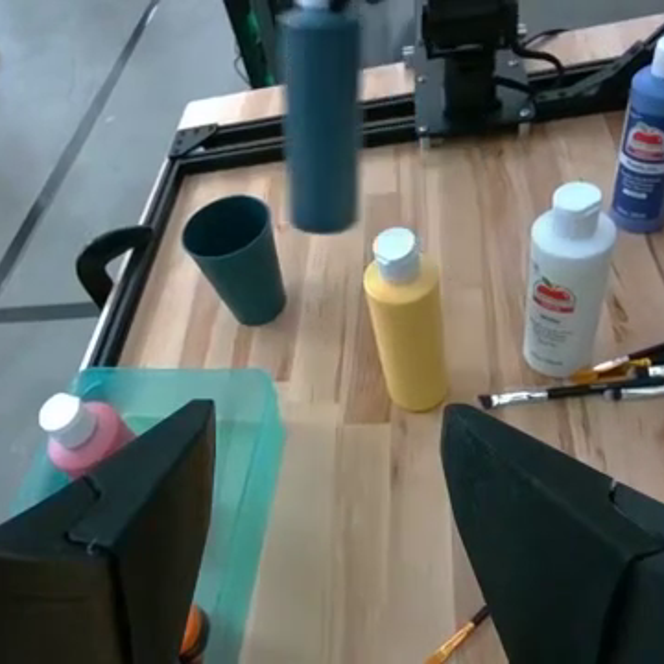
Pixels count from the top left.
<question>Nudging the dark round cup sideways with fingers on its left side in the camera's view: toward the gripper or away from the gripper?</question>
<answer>toward the gripper</answer>
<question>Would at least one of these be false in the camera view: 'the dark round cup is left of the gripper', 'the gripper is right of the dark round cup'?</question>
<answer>no</answer>
